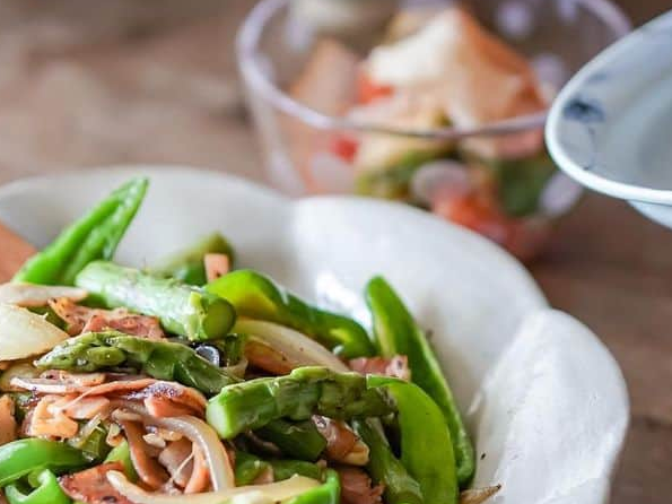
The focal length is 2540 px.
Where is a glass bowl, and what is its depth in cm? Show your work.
Position in the image: (426, 159)
Edges: (243, 80), (627, 32)
Apparent size = √((627 - 243)² + (80 - 32)²) = 387 px
Real size ≈ 9.8 cm
Distance = focal length · real size / apparent size = 2540 · 9.8 / 387 = 64.3 cm
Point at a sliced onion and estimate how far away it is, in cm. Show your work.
Position in the image: (207, 495)
Edges: (119, 494), (315, 486)
Apparent size = √((315 - 119)² + (494 - 486)²) = 196 px
Real size ≈ 3.9 cm
Distance = focal length · real size / apparent size = 2540 · 3.9 / 196 = 50.5 cm
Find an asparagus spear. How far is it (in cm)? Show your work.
Position in the image: (139, 358)
Edges: (48, 352), (232, 376)
Apparent size = √((232 - 48)² + (376 - 352)²) = 186 px
Real size ≈ 3.8 cm
Distance = focal length · real size / apparent size = 2540 · 3.8 / 186 = 51.9 cm
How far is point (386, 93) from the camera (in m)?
0.64
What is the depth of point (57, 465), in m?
0.52
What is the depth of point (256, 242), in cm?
58.8
